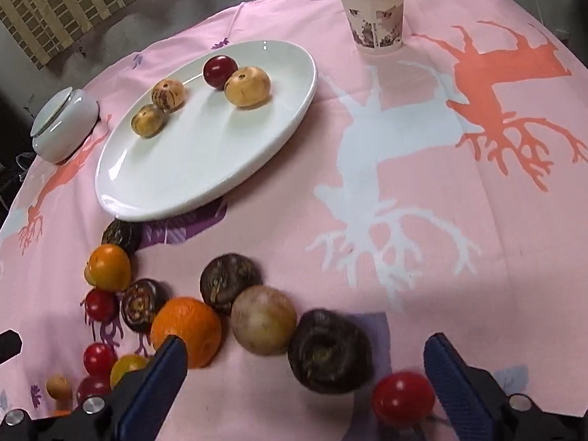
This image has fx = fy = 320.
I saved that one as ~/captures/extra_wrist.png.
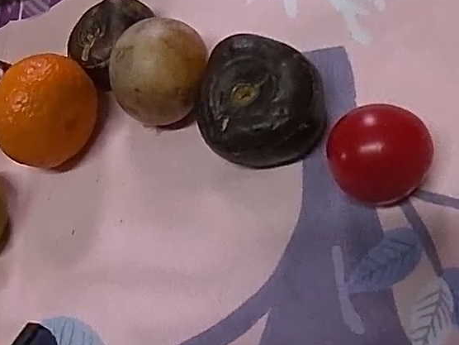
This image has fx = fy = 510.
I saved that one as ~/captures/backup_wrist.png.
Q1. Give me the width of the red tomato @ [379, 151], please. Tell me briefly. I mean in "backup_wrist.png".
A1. Around 1.3 inches across.

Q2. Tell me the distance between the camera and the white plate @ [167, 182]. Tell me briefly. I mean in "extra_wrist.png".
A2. Approximately 11.2 inches.

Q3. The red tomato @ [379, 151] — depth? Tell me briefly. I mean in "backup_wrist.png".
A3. Approximately 5.8 inches.

